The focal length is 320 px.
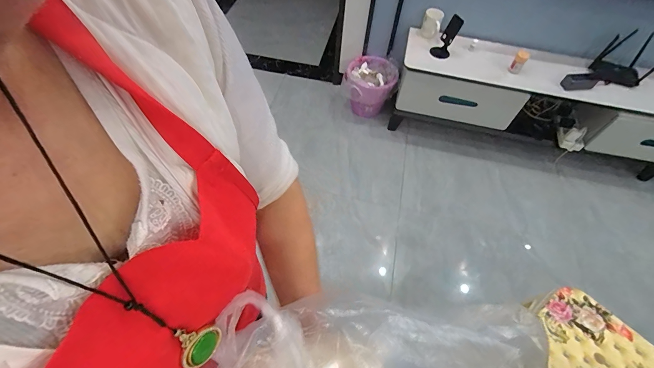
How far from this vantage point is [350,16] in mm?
1553

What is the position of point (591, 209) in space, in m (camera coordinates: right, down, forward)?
(1.274, 0.122, 1.530)

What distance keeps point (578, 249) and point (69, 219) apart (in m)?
1.67

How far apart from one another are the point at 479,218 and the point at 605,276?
48.5 cm

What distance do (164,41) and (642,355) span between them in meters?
1.12

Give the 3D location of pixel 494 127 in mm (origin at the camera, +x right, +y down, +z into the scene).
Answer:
(792, -267, 1503)

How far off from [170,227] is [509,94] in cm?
153.3

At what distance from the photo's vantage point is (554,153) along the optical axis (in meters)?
1.62

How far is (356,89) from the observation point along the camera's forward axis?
161.2cm

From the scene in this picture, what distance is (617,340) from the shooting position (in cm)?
77.3

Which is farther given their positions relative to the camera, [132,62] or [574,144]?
[574,144]

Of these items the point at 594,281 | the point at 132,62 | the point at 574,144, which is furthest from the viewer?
the point at 574,144

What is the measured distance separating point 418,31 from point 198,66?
5.013 feet

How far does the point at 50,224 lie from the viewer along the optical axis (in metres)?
0.17

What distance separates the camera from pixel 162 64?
7.52 inches

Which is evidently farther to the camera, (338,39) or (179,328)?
(338,39)

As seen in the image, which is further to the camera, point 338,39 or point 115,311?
point 338,39

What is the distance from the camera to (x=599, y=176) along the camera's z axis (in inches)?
65.35

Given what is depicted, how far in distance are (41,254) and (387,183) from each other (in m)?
1.43

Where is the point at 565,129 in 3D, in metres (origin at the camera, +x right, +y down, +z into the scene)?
(1.145, -0.259, 1.524)

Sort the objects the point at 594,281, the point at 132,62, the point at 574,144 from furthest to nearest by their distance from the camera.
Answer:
the point at 574,144 → the point at 594,281 → the point at 132,62

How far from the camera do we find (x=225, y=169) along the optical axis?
23.6 cm

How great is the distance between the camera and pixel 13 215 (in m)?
0.15
